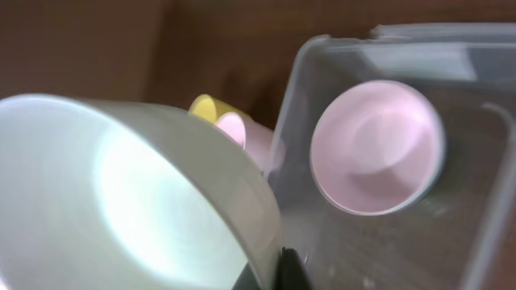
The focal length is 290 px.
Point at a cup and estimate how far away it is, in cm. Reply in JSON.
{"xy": [378, 139], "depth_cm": 27.0}
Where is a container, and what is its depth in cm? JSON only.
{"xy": [397, 264], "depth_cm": 28.0}
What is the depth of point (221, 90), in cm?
53.8
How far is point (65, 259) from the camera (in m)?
0.131
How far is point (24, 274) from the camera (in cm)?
12.2
